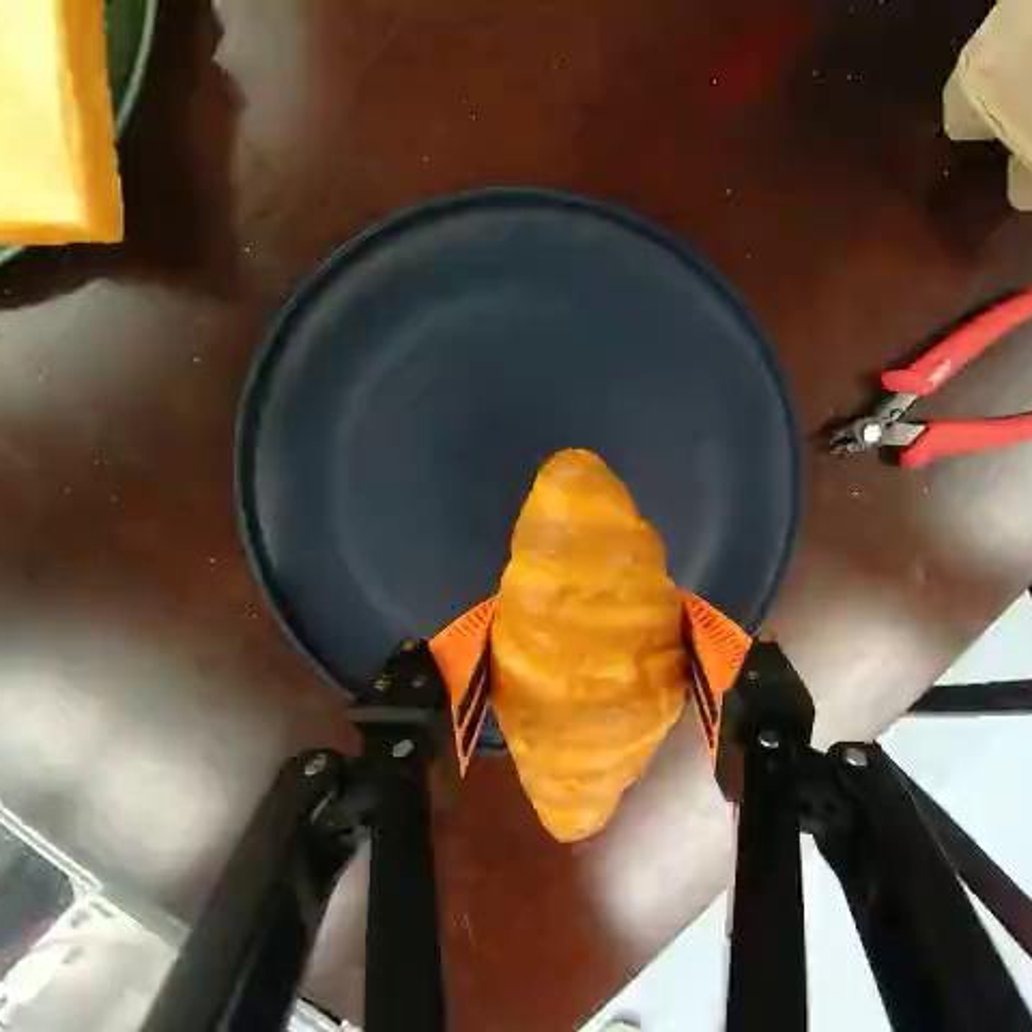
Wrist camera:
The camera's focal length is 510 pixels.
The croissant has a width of two inches.
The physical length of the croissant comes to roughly five inches.
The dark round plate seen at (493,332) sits nine inches from the camera.
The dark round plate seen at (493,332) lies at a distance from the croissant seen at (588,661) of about seven inches.
